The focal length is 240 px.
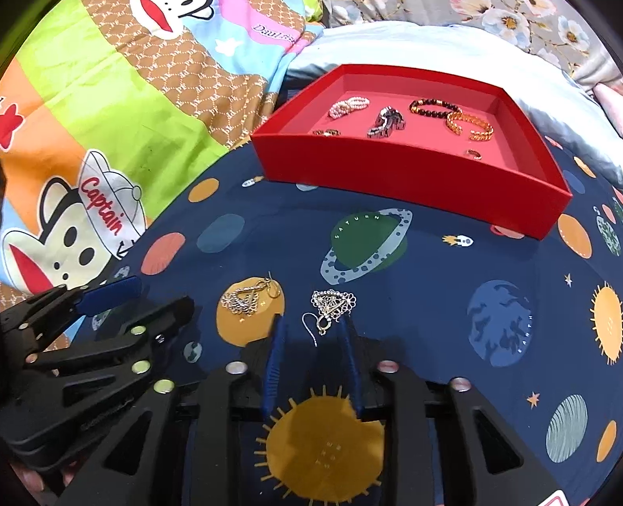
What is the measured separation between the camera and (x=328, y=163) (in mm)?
165

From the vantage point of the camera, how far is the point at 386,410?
6.1 centimetres

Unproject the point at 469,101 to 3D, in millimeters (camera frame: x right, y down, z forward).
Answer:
(219, -214, 237)

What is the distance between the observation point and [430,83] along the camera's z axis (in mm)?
246

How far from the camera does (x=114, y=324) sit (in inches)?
6.01

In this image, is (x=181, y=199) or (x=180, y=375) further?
(x=181, y=199)

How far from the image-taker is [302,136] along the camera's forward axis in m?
0.152

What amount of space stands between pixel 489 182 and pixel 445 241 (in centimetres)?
5.0

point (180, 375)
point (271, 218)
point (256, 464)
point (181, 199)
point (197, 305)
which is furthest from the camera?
point (181, 199)

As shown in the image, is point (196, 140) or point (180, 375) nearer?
point (180, 375)

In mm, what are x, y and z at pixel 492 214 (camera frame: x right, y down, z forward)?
(125, -28, 133)

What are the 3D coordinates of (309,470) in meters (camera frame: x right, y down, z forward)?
(-0.001, 0.107, 0.085)

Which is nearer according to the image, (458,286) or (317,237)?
(458,286)

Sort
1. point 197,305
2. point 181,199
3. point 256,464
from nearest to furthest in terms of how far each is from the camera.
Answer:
point 256,464 → point 197,305 → point 181,199

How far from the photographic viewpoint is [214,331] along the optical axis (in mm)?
136

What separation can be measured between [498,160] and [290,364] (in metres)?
0.256

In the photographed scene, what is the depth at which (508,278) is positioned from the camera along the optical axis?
0.117 m

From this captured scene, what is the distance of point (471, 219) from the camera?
5.72 inches

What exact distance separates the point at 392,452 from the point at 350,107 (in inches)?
12.23

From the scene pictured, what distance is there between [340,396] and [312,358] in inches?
0.99

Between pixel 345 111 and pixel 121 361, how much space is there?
0.306m

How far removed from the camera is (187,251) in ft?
0.588

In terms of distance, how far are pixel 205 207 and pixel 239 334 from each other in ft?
0.421
